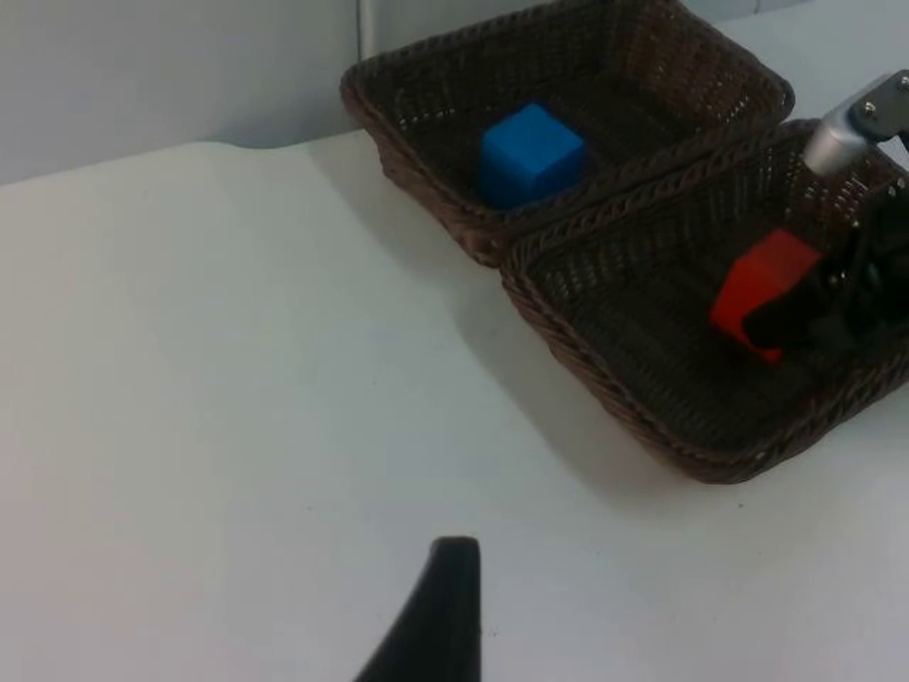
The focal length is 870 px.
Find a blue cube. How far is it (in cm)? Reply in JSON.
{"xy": [531, 159], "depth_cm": 56.9}
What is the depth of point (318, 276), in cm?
58.5
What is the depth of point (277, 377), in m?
0.530
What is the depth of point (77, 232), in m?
0.599
